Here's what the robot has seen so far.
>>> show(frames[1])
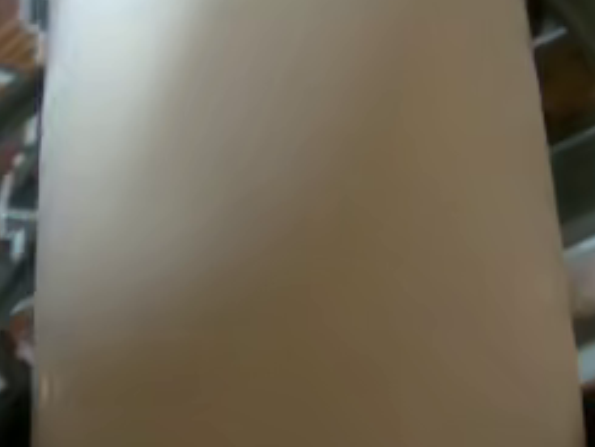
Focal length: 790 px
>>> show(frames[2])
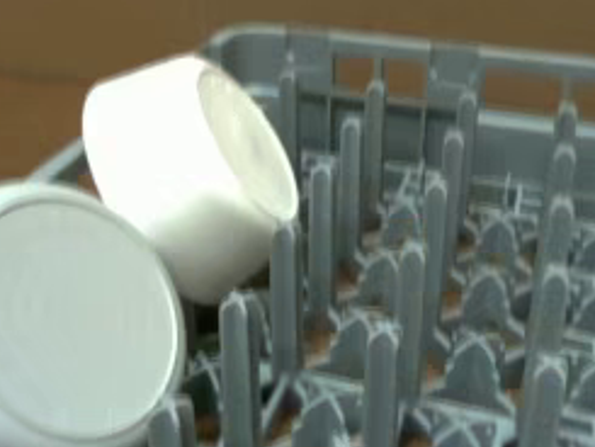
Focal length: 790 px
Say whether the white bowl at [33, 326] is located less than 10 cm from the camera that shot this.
Nope.
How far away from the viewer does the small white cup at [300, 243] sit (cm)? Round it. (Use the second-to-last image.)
7
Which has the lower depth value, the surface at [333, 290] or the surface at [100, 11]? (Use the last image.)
surface at [333, 290]
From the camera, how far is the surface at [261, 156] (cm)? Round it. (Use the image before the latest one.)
7
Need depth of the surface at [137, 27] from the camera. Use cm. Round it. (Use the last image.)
67
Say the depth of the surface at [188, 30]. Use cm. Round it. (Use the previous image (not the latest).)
8
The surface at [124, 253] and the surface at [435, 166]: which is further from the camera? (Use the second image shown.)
surface at [435, 166]
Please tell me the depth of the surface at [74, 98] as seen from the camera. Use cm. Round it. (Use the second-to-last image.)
9
